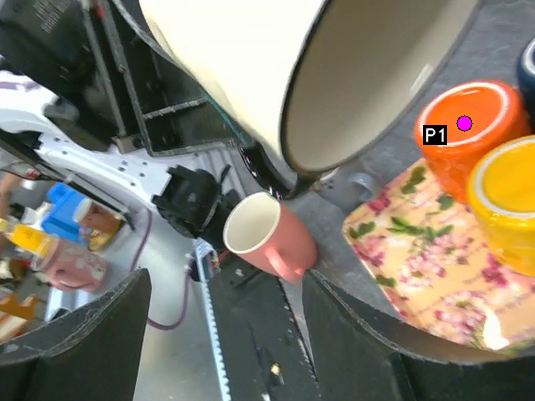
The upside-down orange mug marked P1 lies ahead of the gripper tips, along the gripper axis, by 7.6 inches.
